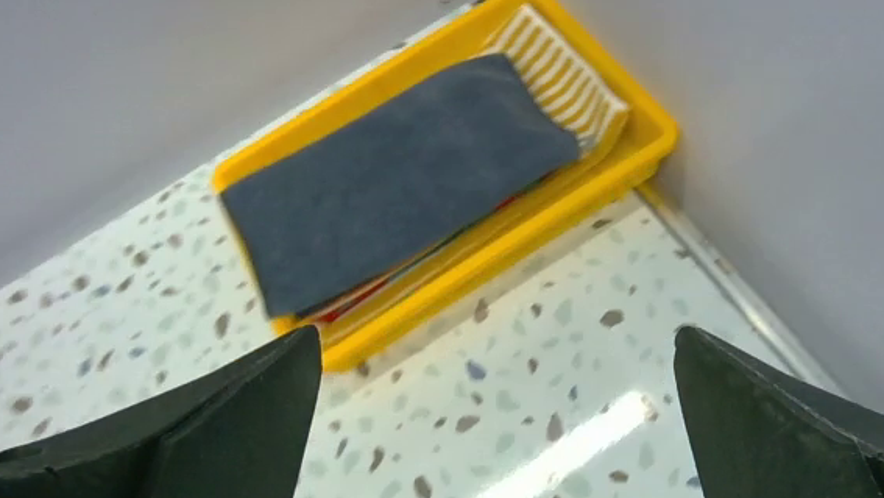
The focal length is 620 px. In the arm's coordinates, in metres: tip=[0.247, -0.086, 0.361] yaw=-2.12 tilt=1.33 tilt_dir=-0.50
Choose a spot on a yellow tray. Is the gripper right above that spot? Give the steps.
Yellow tray: pixel (622, 161)
Spot straight below the gripper: (600, 492)
Error right in the picture ≈ 0.040 m
Error up in the picture ≈ 0.249 m
Picture right, in the arm's axes = (cos(yaw), sin(yaw)) = (cos(-2.12), sin(-2.12)) = (-0.522, -0.853)
Picture up, in the arm's axes = (-sin(yaw), cos(yaw)) = (0.853, -0.522)
Move = error right * picture right + error up * picture up = 0.040 * (-0.522, -0.853) + 0.249 * (0.853, -0.522) = (0.192, -0.164) m
Goal = tip + move = (0.247, -0.086) + (0.192, -0.164) = (0.439, -0.250) m
Distance to move = sqrt(0.192^2 + (-0.164)^2) = 0.253 m
Lined up (within 0.02 m)? 0.253 >= 0.02, so no
